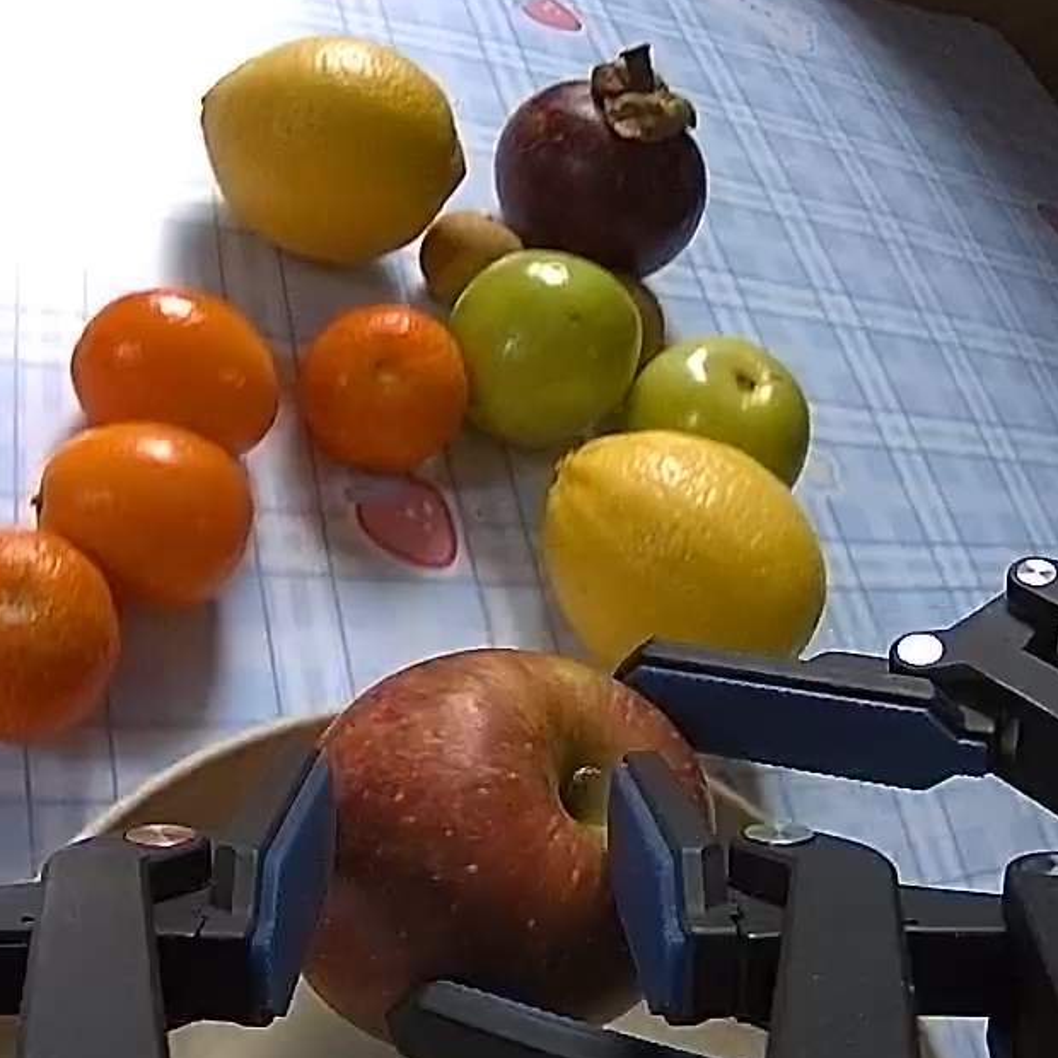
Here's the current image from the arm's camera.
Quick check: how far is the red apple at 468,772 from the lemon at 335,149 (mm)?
184 millimeters

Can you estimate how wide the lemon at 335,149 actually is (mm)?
58 millimeters

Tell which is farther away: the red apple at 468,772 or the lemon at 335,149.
The lemon

